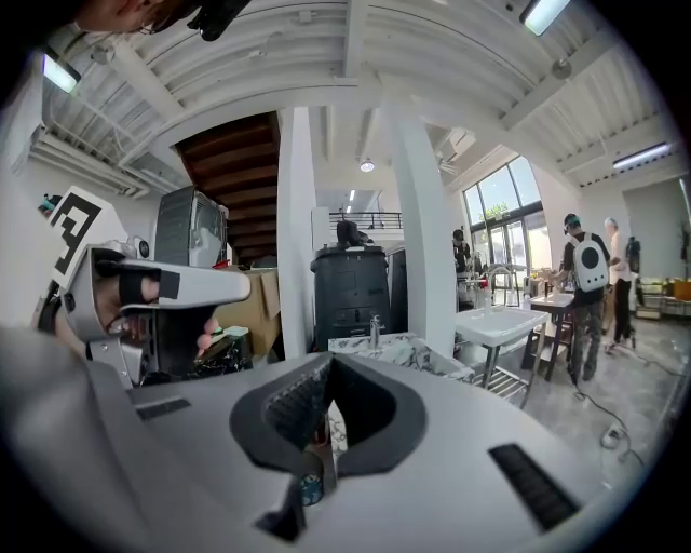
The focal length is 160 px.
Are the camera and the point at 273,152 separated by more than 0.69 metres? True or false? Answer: true
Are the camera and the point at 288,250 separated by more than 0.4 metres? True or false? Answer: true
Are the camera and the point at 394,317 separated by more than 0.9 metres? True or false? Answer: true
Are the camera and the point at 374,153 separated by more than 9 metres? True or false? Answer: false
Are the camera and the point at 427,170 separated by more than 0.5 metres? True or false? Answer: true
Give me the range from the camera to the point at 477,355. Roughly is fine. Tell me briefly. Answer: In this image, the depth of the point at 477,355 is roughly 52 inches.
